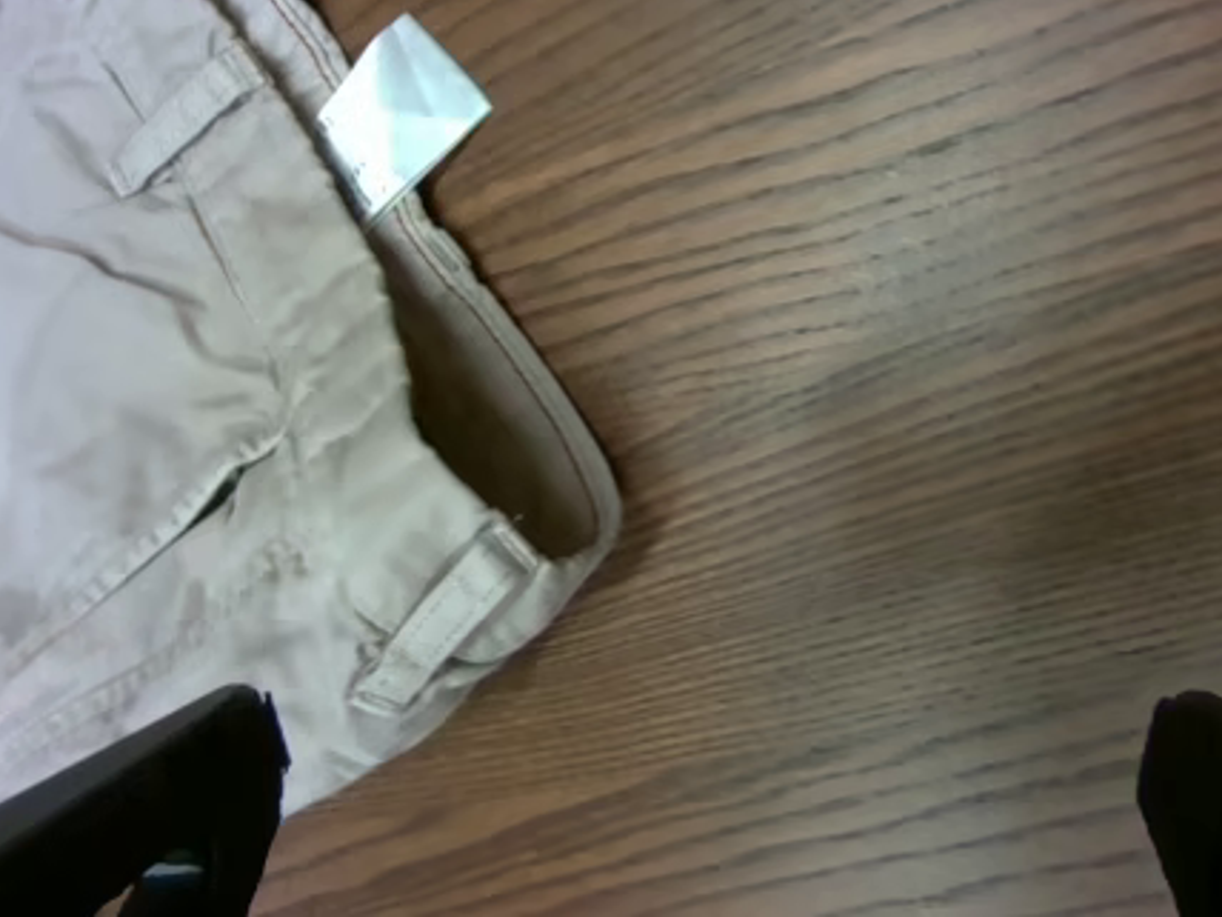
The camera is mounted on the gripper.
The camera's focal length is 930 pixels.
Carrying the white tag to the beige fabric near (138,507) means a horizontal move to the left in the frame.
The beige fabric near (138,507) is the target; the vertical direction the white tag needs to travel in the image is down.
